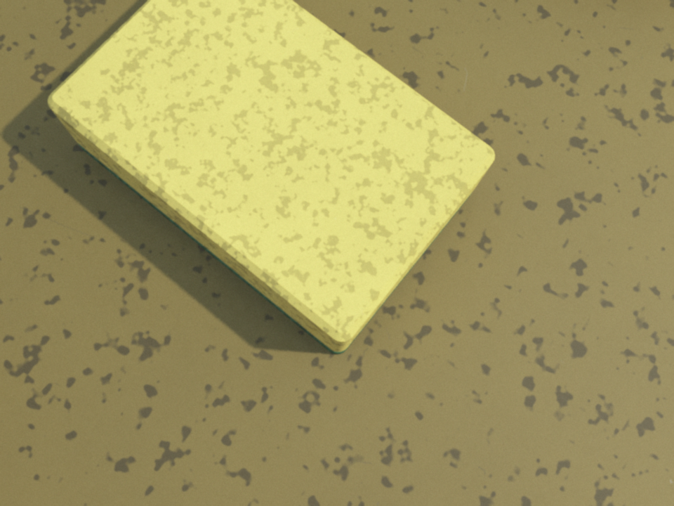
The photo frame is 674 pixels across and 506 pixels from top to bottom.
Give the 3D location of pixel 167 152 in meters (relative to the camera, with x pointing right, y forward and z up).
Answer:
(-0.048, 0.192, 0.028)

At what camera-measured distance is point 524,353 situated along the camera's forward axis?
0.706 ft

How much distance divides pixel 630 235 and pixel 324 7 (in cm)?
13.2

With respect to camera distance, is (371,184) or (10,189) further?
(10,189)

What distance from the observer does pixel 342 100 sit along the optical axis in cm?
19.9

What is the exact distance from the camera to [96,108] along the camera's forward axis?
19.5cm

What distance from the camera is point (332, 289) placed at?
18.4 cm

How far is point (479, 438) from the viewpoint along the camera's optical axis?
0.682 ft

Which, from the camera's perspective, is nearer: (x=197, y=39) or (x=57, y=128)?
(x=197, y=39)

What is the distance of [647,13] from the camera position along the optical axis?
0.249m

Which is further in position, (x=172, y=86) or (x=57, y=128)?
(x=57, y=128)

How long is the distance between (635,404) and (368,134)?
11.8cm

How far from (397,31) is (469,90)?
0.034 metres

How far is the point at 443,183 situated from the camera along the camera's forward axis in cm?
19.3

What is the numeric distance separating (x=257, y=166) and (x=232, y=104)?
0.021m

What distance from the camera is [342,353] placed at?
0.213 meters

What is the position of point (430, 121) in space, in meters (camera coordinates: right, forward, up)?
(0.027, 0.198, 0.038)

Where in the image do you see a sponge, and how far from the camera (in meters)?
[275, 152], 0.194 meters
